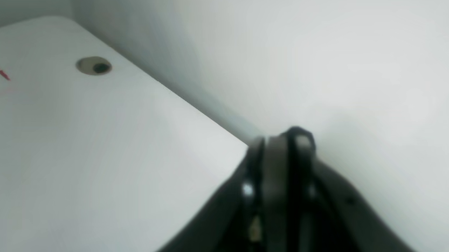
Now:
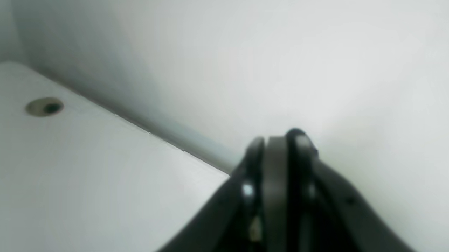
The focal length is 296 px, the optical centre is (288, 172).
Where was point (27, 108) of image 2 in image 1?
[76, 64]
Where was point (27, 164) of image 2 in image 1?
[72, 119]
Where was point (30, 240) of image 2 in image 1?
[71, 193]
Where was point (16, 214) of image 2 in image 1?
[59, 166]
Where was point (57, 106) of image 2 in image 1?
[106, 67]
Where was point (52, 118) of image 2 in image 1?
[99, 77]
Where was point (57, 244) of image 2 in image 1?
[96, 201]
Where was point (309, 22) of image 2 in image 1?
[377, 13]
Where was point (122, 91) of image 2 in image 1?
[167, 60]
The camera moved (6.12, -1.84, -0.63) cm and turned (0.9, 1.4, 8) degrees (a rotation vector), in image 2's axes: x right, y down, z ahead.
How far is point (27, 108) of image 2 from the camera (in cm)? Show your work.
Same point in image 1: (76, 64)
Lens distortion: small
With the camera's turn undone = (76, 64) rotated by (-0.9, -1.4, -8) degrees = (53, 99)
Parallax in x = 53 − 27 = 26 px
Pixels from centre = 53 − 288 = -235 px
Depth = (focal length × move right − pixels from centre × move ahead) ÷ parallax = (296 × 6.12 − (-235) × (-0.63)) ÷ 26 = (1811.52 − 148.05) ÷ 26 = 1663.47 ÷ 26 = 64.0 cm
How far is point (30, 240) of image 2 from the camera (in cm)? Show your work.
Same point in image 1: (71, 193)
Lens distortion: small
With the camera's turn undone = (71, 193) rotated by (-0.9, -1.4, -8) degrees = (65, 229)
Parallax in x = 65 − 30 = 35 px
Pixels from centre = 65 − 288 = -223 px
Depth = (focal length × move right − pixels from centre × move ahead) ÷ parallax = (296 × 6.12 − (-223) × (-0.63)) ÷ 35 = (1811.52 − 140.49) ÷ 35 = 1671.03 ÷ 35 = 47.7 cm
